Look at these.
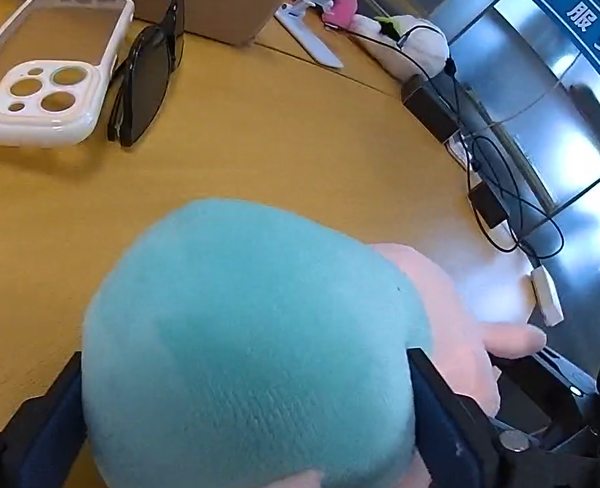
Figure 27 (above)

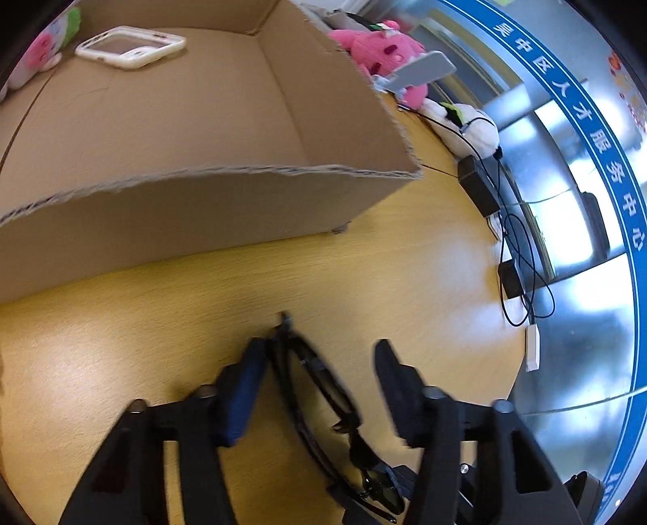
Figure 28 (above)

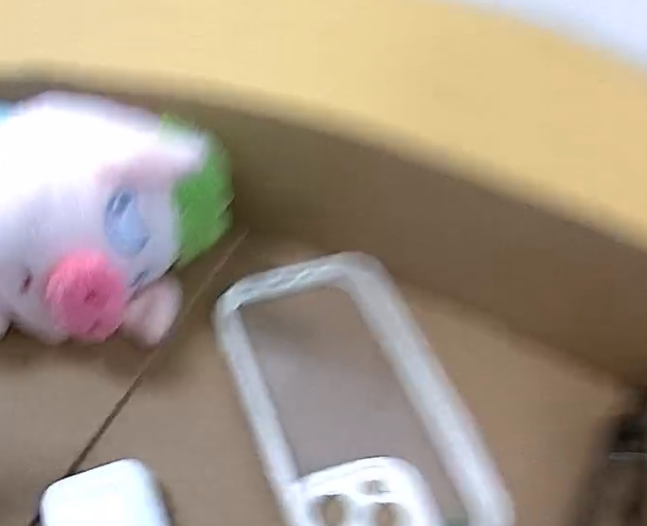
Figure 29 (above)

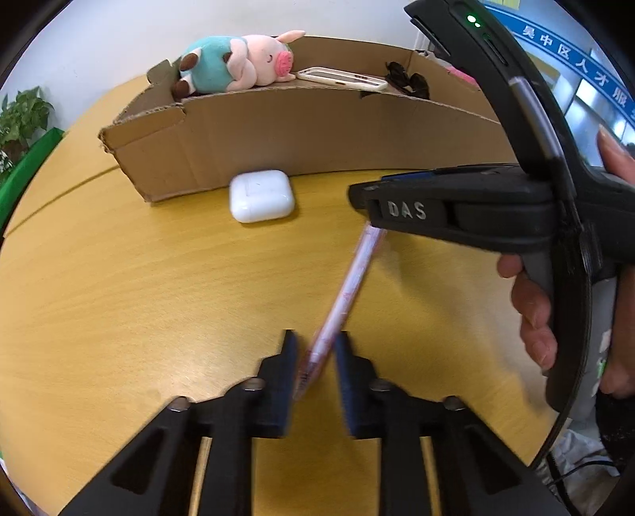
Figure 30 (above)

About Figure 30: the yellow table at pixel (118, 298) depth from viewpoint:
13.2 cm.
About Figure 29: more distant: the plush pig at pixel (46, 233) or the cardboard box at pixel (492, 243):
The cardboard box.
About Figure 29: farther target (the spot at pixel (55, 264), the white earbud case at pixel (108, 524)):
The spot at pixel (55, 264).
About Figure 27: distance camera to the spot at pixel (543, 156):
69.2 cm.
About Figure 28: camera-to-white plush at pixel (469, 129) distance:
35.5 cm.
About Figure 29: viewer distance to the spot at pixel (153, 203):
24.0 cm.
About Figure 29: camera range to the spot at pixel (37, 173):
21.3 cm.
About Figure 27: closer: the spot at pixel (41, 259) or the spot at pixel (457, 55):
The spot at pixel (41, 259).
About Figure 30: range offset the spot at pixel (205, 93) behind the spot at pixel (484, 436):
21.1 cm.
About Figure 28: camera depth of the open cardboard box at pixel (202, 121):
13.9 cm.
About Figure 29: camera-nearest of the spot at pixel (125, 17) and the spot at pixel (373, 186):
The spot at pixel (373, 186).
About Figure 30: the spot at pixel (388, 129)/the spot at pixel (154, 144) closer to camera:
The spot at pixel (154, 144).
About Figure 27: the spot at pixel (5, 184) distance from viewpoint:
15.9 cm.
